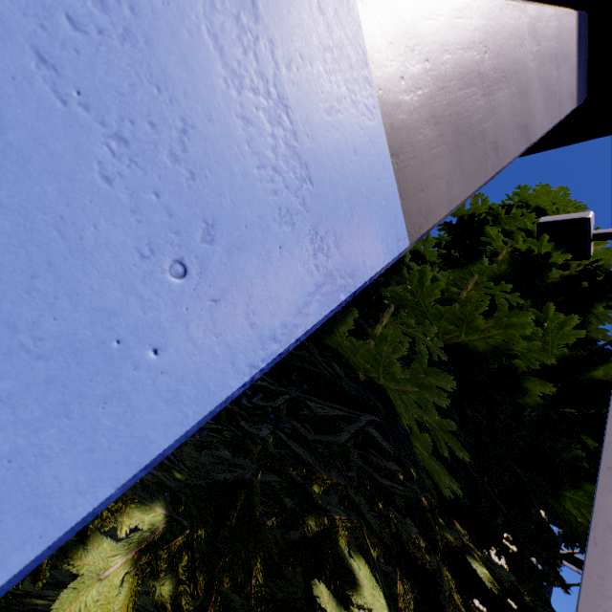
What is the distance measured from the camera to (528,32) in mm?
2201

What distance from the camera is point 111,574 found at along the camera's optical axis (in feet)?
5.63

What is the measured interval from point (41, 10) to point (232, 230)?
0.46 meters

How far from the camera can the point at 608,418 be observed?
217 cm

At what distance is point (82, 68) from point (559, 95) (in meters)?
4.13

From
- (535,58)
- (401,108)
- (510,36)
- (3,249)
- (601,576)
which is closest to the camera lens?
(3,249)

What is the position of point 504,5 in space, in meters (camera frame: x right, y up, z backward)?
(1.20, 1.82, -1.85)

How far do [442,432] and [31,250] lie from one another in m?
2.18

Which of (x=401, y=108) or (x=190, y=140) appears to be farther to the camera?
(x=401, y=108)

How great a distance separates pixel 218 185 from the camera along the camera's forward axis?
72 centimetres

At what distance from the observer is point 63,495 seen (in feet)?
1.83

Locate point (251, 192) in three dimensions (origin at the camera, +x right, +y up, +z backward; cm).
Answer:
(-14, 29, -77)

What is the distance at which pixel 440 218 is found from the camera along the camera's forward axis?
58.2 inches

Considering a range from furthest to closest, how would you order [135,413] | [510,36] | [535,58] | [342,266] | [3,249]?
[535,58], [510,36], [342,266], [135,413], [3,249]

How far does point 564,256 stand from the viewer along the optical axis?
13.7ft

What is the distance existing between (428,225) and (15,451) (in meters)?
1.51

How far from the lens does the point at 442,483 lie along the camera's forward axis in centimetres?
222

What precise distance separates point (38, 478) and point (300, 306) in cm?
66

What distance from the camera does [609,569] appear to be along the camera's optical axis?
1.53m

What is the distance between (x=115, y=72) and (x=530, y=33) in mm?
3023

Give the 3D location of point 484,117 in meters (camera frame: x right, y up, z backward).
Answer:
(1.03, 1.09, -1.76)

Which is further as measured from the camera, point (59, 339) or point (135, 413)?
point (135, 413)

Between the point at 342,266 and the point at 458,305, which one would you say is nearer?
the point at 342,266
